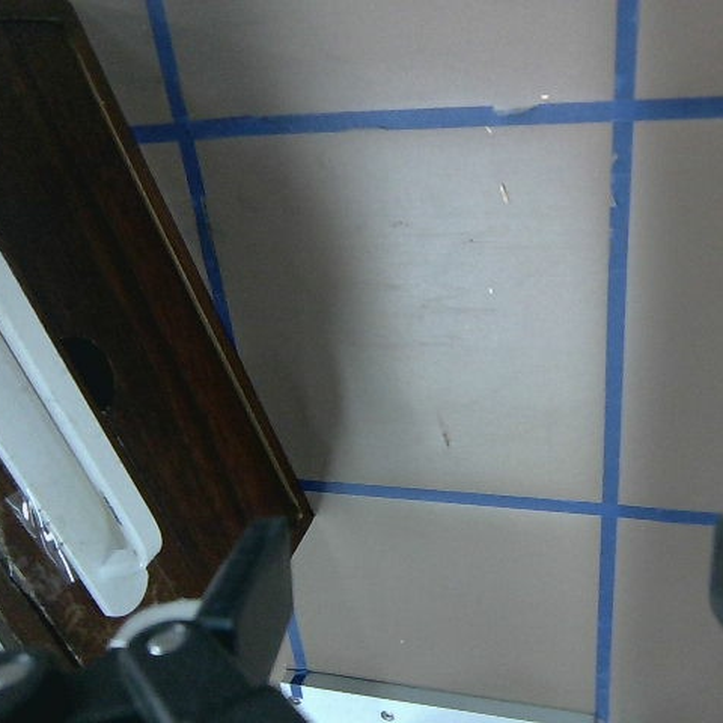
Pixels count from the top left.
I want to know the distance between the gripper fingertips and the spot at pixel (45, 439). Give it in cm. Just the number.
21.4

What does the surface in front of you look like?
A plain greyish surface marked with a blue tape grid.

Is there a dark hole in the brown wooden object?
Yes, there is.

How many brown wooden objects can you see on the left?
There is one brown wooden object on the left.

